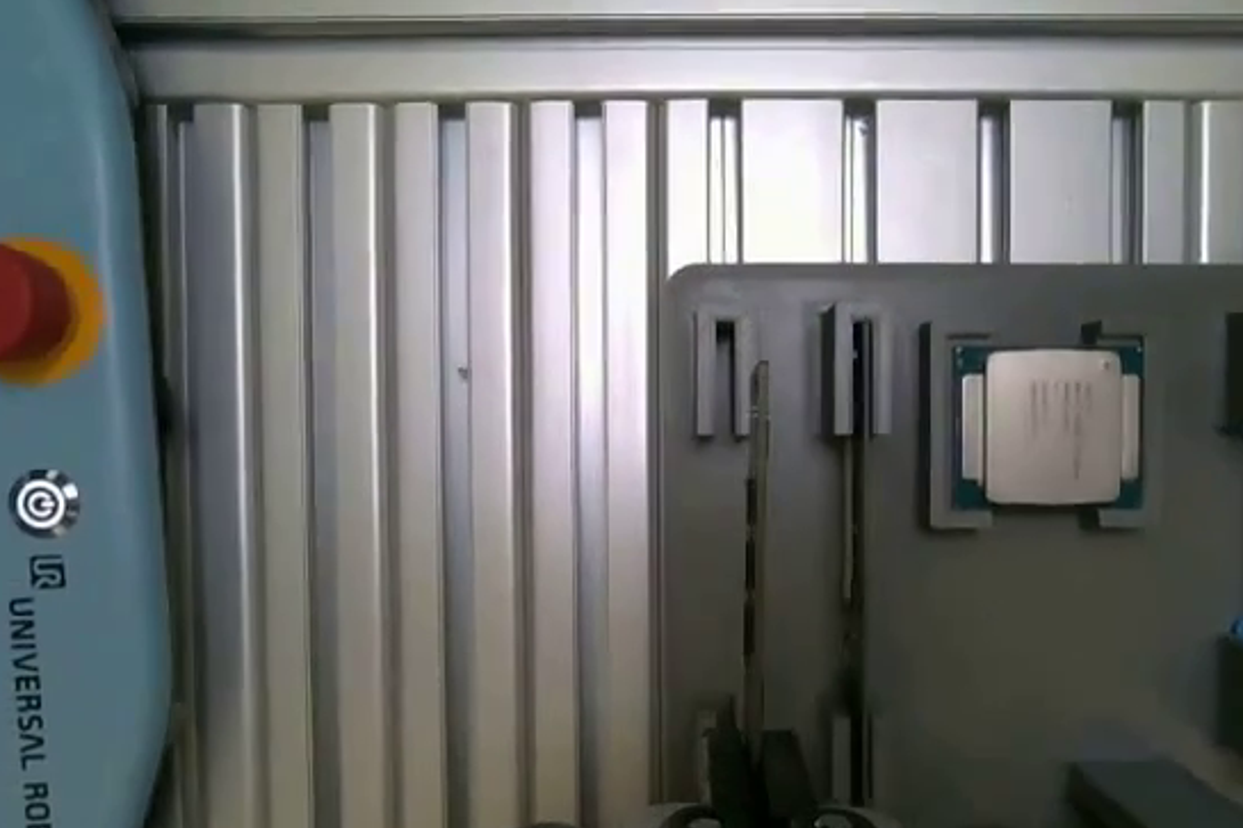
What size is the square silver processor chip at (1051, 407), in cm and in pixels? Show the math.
Real span ≈ 4.2 cm
Edge pixels: (1051, 350), (1051, 505)
Apparent span = 505 - 350 = 155 px
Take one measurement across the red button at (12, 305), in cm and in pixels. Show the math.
Real span ≈ 2.6 cm
Edge pixels: (12, 249), (12, 361)
Apparent span = 361 - 249 = 112 px
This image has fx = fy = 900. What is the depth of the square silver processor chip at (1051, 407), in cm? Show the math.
Distance = focal length · real span / apparent span = 900 · 4.2 / 155 = 24.4 cm
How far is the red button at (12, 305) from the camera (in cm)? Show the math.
Distance = focal length · real span / apparent span = 900 · 2.6 / 112 = 20.9 cm
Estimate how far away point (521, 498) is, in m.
0.267
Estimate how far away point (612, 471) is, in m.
0.266
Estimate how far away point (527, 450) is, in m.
0.267
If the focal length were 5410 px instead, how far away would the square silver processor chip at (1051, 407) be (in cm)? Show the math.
Distance = focal length · real span / apparent span = 5410 · 4.2 / 155 = 146.6 cm
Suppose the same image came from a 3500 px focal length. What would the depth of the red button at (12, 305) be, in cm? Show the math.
Distance = focal length · real span / apparent span = 3500 · 2.6 / 112 = 81.2 cm
